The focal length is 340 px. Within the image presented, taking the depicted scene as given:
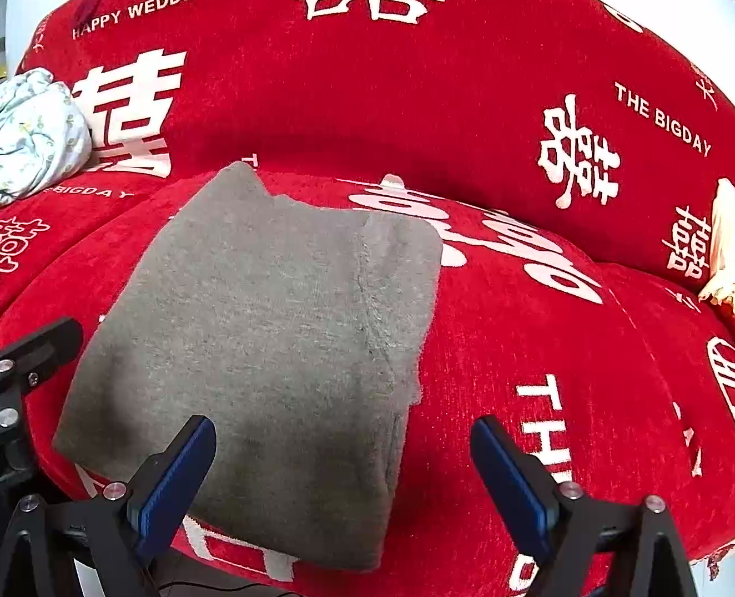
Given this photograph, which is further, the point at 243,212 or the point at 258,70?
the point at 258,70

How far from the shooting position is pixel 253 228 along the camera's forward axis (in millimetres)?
236

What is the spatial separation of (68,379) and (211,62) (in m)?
0.590

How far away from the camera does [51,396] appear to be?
0.176 meters

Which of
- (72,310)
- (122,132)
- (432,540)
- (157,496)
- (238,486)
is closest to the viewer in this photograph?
(157,496)

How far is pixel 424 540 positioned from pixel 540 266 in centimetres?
34.5

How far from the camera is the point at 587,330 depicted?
0.973 ft

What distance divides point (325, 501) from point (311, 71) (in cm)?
56.2

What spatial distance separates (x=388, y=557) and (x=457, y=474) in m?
0.063

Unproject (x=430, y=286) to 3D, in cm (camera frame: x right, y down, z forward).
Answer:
(3.8, -0.8, 20.4)

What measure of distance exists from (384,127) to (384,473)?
48.1 cm

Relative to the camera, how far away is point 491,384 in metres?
0.225

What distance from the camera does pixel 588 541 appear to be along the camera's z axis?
0.049 m

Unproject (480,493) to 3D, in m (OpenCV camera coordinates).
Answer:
(0.068, 0.111, 0.168)

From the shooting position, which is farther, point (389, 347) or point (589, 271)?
point (589, 271)

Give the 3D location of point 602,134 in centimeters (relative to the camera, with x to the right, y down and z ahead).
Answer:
(42.7, -30.4, 45.8)

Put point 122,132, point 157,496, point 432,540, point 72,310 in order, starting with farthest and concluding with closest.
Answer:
point 122,132 → point 72,310 → point 432,540 → point 157,496

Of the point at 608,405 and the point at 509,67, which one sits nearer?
the point at 608,405

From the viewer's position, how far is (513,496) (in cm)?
7.6

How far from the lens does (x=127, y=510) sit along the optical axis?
0.054 m

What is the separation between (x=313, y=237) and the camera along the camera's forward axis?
24.3cm

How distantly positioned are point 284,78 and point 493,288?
0.453m

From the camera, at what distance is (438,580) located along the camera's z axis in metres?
0.145
